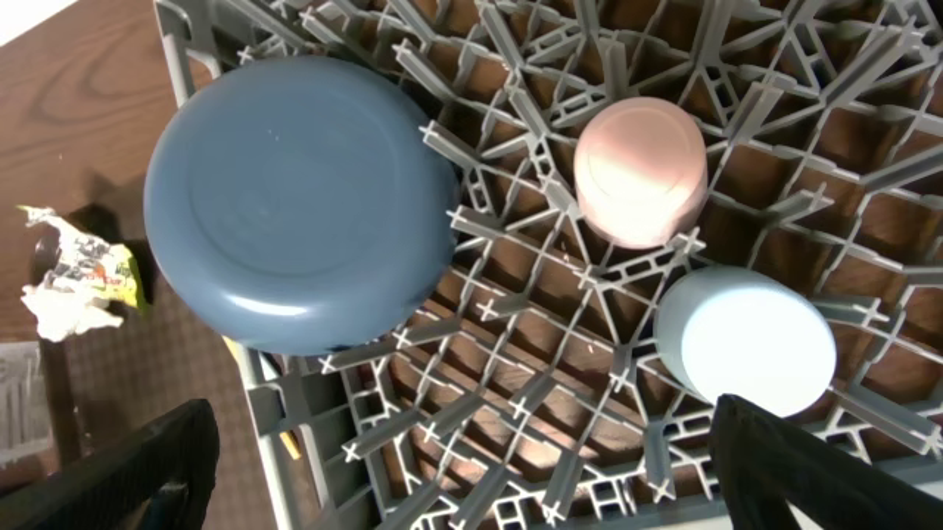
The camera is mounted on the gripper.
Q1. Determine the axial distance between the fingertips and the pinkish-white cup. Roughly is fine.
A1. 14 centimetres

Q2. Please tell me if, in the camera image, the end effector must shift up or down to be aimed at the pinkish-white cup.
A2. up

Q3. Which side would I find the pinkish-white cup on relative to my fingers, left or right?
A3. right

